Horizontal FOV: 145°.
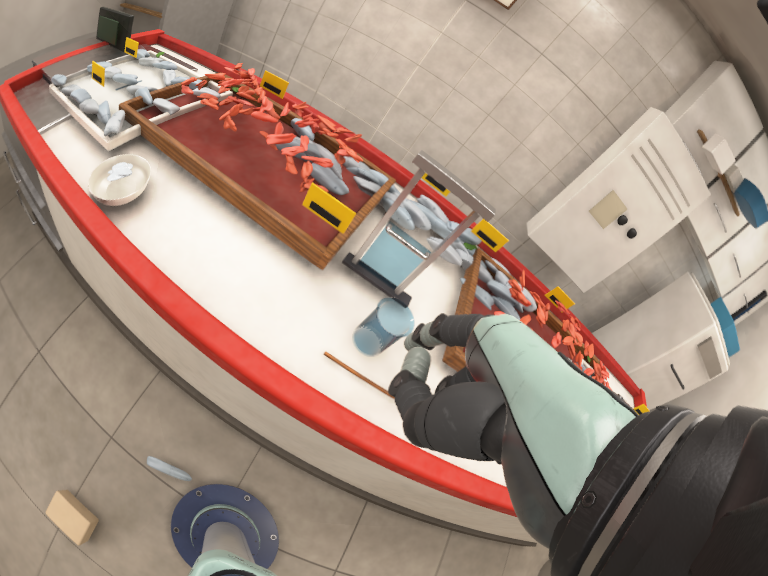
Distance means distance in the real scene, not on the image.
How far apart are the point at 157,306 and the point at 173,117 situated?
0.74 meters

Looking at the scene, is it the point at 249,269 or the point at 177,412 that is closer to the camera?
the point at 249,269

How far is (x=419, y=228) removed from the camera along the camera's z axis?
44.30 inches

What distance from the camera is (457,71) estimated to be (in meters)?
1.63

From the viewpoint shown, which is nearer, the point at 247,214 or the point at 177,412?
the point at 247,214

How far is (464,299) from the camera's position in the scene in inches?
36.74

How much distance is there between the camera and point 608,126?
1.45 m

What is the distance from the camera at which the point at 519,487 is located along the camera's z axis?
6.3cm

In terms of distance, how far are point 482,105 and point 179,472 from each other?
2.65 m

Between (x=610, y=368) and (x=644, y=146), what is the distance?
1.36 m

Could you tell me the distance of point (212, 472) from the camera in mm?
1011

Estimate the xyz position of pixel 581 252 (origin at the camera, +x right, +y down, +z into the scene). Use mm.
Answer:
(1394, -251, 1814)

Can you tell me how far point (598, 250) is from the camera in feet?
5.73

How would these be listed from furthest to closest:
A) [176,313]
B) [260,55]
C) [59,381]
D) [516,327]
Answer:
1. [260,55]
2. [59,381]
3. [176,313]
4. [516,327]

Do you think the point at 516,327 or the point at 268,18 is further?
the point at 268,18

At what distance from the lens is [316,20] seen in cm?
161.0

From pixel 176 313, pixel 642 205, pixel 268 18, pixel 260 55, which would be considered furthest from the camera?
pixel 260 55

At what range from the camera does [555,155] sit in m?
1.75

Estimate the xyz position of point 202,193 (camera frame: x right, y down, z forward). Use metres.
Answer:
(-0.510, -0.265, 0.716)

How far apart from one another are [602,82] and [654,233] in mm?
1074

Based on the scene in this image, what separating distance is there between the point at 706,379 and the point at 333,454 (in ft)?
9.48

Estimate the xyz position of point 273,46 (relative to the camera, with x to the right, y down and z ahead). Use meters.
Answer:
(-0.915, -2.000, 1.827)

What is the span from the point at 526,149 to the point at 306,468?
91.51 inches
